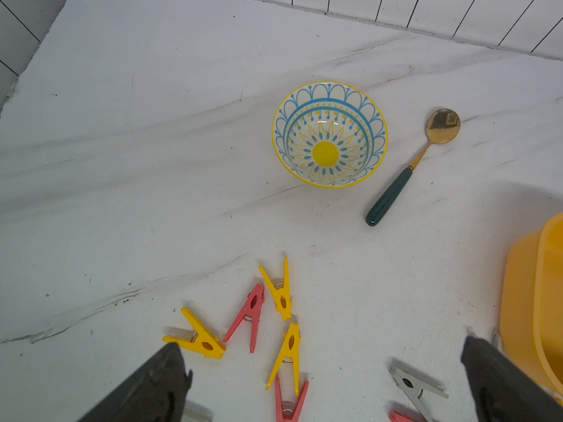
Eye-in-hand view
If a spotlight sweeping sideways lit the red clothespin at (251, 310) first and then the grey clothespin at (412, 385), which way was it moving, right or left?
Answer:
right
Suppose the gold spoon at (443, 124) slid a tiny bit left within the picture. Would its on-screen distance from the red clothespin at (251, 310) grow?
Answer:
no
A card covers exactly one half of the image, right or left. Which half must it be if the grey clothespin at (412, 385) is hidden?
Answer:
right
